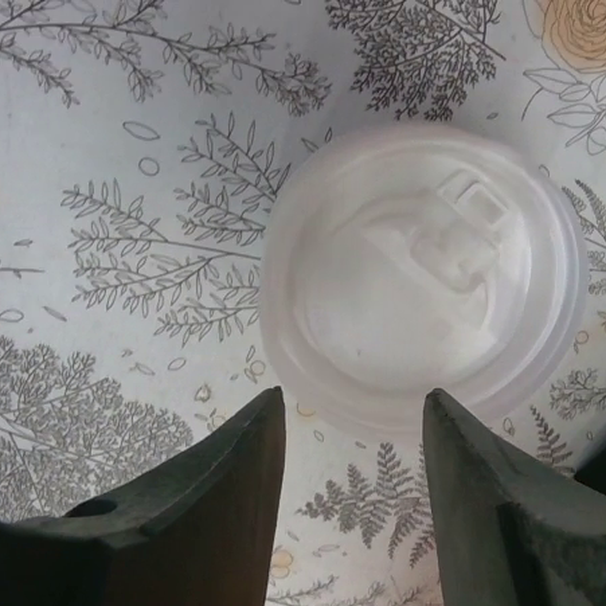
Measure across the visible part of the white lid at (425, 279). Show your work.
Real size ≈ 9.5 cm
Edges: (262, 279), (585, 279)
Apparent size = 585 − 262 = 323 px
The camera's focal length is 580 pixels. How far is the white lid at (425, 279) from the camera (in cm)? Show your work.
Distance from the camera = focal length × real size / apparent size = 580 × 9.5 / 323 = 17.1 cm
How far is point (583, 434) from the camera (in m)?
0.259
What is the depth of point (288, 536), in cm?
26.0
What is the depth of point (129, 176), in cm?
19.3
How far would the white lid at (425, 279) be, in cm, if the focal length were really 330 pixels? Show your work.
Distance from the camera = focal length × real size / apparent size = 330 × 9.5 / 323 = 9.7 cm
